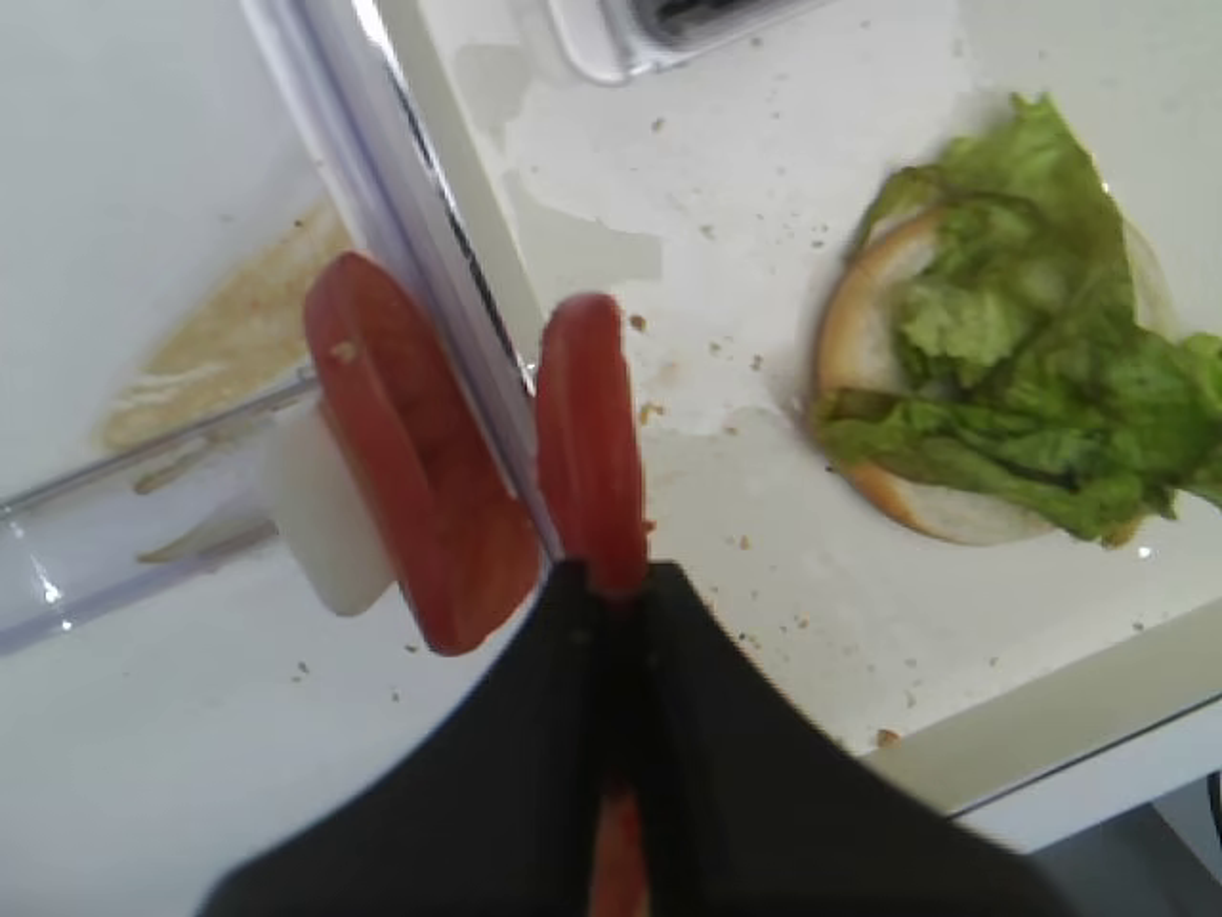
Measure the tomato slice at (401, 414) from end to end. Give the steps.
True size ≈ 8.4 cm
Endpoints: (332, 264), (497, 623)
Size in the image = √((497 - 332)² + (623 - 264)²) = 395 px
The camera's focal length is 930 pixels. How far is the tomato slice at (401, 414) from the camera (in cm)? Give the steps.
Distance from the camera = focal length · true size / size in the image = 930 · 8.4 / 395 = 19.8 cm
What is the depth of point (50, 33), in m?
0.187
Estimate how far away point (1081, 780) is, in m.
0.295
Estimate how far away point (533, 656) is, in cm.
9.2
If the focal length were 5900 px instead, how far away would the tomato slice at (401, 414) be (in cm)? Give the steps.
Distance from the camera = focal length · true size / size in the image = 5900 · 8.4 / 395 = 125.5 cm
